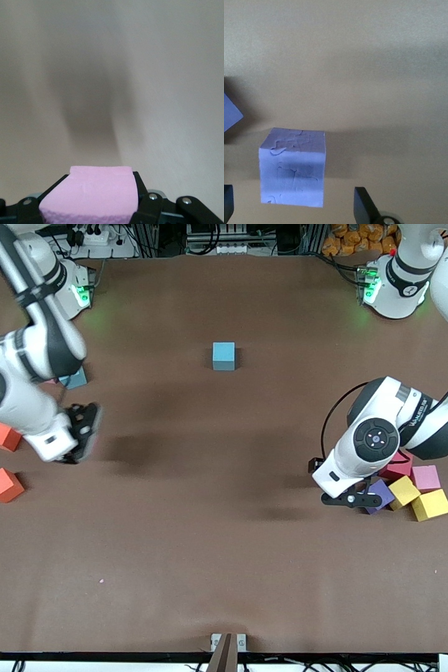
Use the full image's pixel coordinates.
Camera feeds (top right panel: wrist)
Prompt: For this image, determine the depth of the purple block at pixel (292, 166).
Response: 7.5 in

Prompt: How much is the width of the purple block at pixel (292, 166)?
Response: 2.4 in

